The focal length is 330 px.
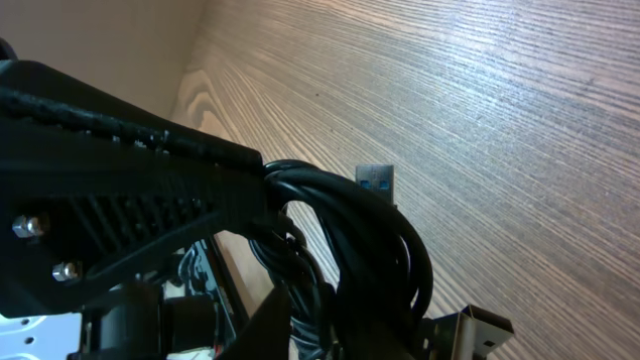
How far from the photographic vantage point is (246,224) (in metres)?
0.113

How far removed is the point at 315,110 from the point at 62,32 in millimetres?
570

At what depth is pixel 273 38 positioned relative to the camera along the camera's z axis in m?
0.439

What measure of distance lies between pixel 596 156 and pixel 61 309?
0.235 m

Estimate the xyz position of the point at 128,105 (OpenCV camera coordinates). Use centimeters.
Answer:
(-5.8, -2.3, 9.8)

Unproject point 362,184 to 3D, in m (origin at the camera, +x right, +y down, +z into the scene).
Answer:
(0.013, 0.001, 0.099)

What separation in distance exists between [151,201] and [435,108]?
0.206 meters

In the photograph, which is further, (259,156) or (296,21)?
(296,21)

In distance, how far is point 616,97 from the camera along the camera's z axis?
0.163 metres

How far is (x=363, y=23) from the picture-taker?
1.014 feet

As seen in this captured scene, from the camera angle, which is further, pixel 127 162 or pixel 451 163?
pixel 451 163

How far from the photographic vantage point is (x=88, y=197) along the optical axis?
87 mm

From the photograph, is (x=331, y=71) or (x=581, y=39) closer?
(x=581, y=39)

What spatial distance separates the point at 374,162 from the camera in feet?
0.921

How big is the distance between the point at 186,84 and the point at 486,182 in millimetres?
678

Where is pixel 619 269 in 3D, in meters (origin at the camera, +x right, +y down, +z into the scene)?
(0.141, 0.042, 0.154)

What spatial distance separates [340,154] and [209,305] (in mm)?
247

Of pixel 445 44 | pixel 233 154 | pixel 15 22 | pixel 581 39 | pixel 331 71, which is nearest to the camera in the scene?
pixel 233 154

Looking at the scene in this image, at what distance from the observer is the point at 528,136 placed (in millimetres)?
190

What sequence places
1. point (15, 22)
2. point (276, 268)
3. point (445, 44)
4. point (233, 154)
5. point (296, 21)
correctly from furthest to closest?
point (15, 22)
point (296, 21)
point (445, 44)
point (276, 268)
point (233, 154)

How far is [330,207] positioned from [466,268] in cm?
15.2

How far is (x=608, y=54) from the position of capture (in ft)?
0.548

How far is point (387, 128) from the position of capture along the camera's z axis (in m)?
0.271
